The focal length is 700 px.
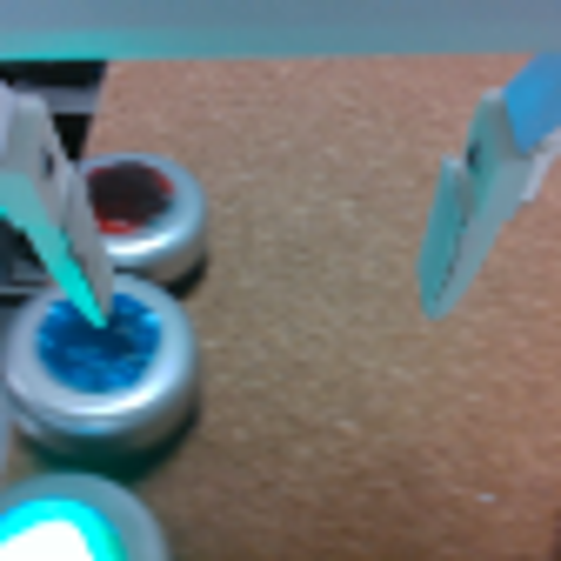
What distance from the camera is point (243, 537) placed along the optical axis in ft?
0.812

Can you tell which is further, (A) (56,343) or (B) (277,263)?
(B) (277,263)

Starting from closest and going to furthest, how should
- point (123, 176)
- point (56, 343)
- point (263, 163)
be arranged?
point (56, 343) → point (123, 176) → point (263, 163)

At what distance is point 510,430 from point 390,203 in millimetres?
131

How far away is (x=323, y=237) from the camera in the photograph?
0.340m

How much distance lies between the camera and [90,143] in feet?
1.238

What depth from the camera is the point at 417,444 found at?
0.896 ft

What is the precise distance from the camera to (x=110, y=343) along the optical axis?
0.248 meters

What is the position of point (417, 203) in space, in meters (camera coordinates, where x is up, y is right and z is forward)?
(0.040, 0.066, 0.358)

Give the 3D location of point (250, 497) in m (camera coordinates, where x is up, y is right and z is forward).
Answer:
(-0.079, -0.013, 0.257)

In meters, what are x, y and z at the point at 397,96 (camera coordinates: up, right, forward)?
(0.109, 0.065, 0.416)

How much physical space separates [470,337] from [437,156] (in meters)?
0.119

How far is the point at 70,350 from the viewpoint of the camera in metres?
0.246

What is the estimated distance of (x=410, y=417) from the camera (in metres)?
0.280

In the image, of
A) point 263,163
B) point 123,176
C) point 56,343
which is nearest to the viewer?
point 56,343

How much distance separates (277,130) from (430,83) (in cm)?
10.5

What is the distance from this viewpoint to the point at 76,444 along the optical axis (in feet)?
0.798

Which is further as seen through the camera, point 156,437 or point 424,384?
point 424,384

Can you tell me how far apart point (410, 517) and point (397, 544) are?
0.45 inches

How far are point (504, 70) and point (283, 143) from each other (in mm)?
157

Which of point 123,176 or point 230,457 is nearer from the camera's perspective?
point 230,457

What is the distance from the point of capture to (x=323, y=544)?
247 mm

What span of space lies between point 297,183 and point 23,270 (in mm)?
1071
